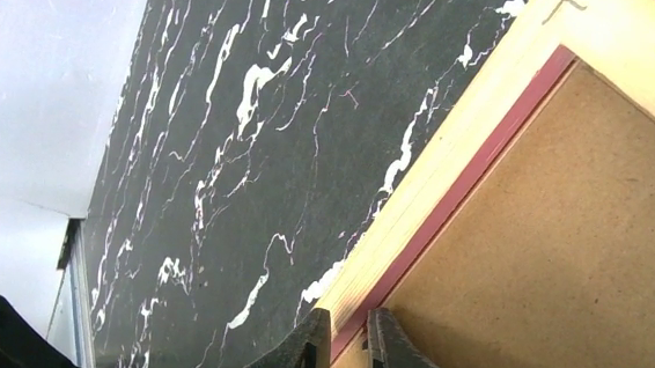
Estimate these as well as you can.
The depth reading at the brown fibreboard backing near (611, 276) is 10.4cm.
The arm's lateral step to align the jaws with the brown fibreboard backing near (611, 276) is 5.7cm to the right.
